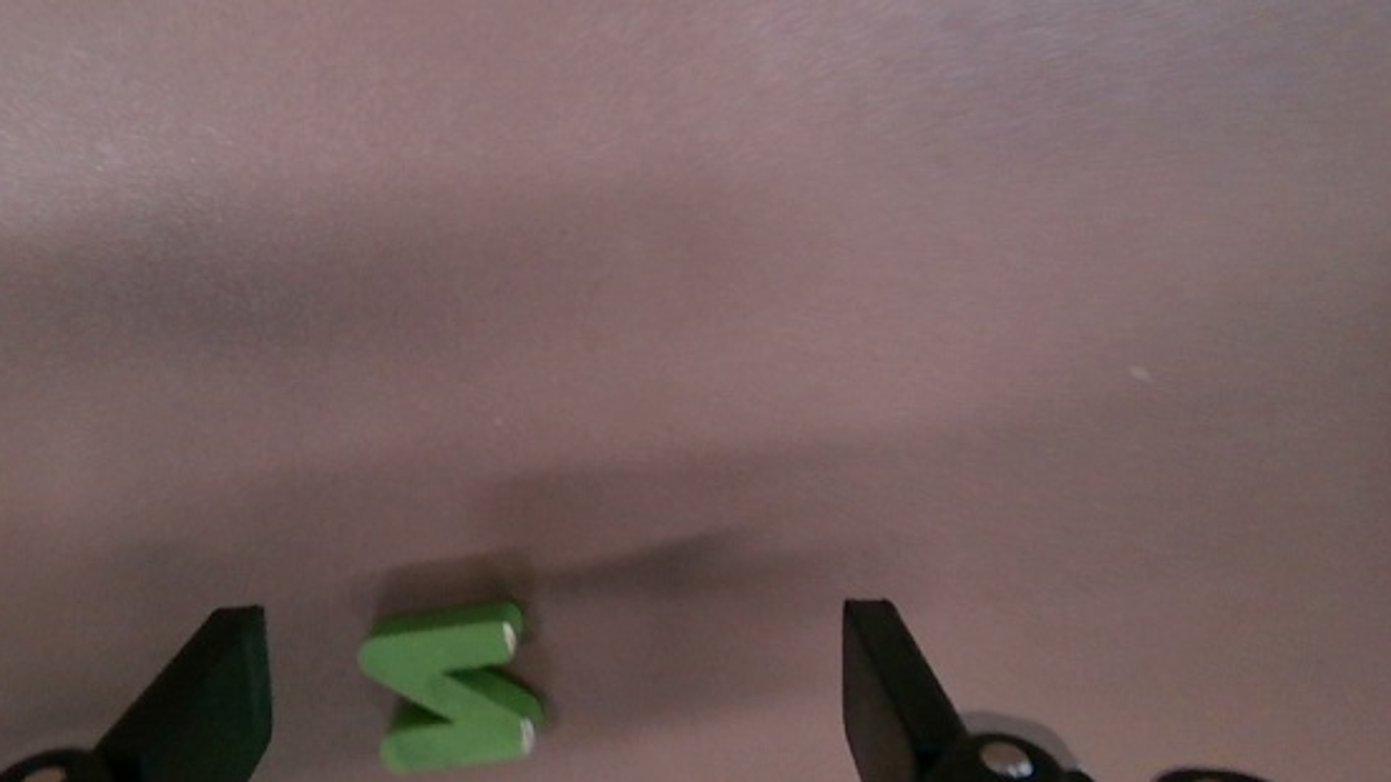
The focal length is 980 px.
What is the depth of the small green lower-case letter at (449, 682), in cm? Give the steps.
True size ≈ 3.1 cm
Opposite edges: (440, 613), (461, 765)
Size in the image = sqrt((461 - 440)^2 + (765 - 613)^2) = 153 px
Depth = focal length * true size / size in the image = 980 * 3.1 / 153 = 19.9 cm
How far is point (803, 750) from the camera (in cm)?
19.8
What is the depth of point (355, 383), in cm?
19.1
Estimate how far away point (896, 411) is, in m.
0.19
